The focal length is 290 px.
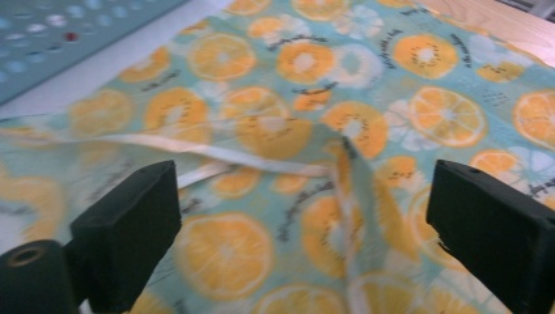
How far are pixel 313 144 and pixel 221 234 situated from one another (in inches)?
3.11

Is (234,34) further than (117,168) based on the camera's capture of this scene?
Yes

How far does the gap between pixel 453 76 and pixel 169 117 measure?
0.210m

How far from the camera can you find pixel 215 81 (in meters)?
0.219

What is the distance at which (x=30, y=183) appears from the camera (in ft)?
0.618

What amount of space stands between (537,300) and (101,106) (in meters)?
0.254

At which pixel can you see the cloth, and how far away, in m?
[354,162], 0.180 m

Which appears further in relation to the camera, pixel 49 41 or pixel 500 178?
pixel 49 41

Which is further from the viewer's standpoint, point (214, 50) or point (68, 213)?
point (214, 50)

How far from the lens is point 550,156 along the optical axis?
17.6 cm

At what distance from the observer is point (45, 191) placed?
185 mm

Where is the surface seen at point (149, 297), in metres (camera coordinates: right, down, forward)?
(-0.065, 0.072, 0.145)

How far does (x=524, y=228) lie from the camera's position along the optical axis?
63mm

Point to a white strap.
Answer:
(196, 153)

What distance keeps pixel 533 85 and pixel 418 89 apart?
80 mm

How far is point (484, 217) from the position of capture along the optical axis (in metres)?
0.073

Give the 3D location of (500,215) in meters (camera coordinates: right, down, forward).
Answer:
(0.054, 0.014, 0.069)

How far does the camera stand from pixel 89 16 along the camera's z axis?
0.222 m

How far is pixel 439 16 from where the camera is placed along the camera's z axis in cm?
23.9
